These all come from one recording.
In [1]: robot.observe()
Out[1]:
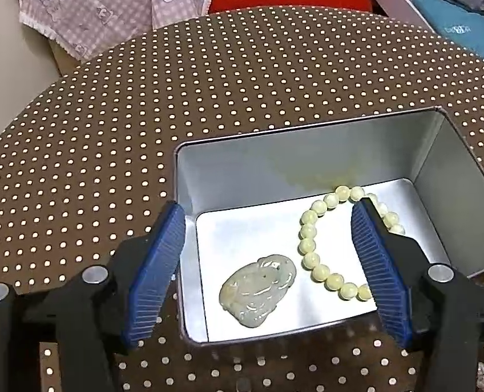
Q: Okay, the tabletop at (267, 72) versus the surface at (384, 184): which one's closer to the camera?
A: surface at (384, 184)
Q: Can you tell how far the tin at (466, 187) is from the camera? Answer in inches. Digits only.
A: 6.1
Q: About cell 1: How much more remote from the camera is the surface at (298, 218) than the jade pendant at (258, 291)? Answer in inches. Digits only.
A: 1.2
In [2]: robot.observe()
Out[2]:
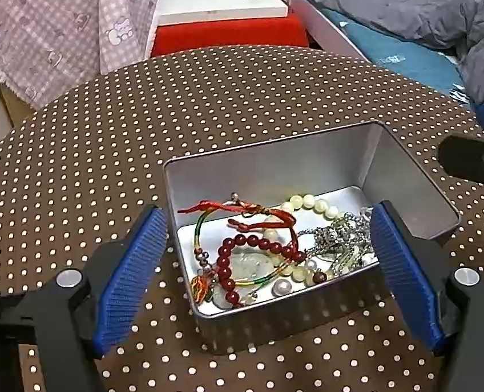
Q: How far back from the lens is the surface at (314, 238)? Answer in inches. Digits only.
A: 9.4
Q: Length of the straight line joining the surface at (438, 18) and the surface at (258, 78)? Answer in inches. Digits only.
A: 39.2
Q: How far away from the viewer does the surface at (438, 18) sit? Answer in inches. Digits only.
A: 37.8
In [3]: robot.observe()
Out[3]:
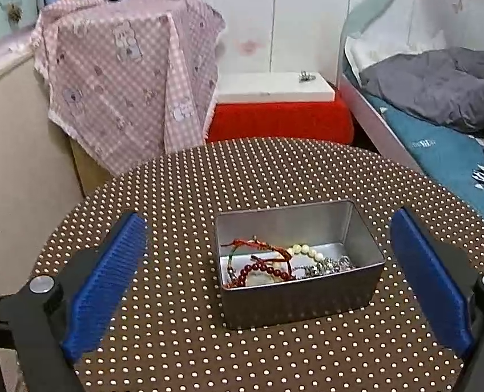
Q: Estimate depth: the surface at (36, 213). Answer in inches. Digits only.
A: 38.7
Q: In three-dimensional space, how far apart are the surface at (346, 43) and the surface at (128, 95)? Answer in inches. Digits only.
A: 45.7
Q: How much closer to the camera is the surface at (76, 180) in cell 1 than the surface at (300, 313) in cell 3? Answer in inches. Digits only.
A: 2.8
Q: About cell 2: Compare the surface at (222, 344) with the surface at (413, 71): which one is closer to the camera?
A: surface at (222, 344)
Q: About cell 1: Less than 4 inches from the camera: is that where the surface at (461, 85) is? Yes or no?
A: no
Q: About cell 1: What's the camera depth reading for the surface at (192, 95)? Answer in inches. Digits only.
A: 11.1
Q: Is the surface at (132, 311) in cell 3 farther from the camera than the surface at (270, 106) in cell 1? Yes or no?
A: yes
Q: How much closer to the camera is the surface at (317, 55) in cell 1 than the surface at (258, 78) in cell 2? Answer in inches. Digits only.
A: 2.6
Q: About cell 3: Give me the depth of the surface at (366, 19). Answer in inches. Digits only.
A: 62.1
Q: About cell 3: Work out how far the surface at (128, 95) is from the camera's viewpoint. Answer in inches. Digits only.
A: 41.7
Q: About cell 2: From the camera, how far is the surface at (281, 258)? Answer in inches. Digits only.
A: 8.7
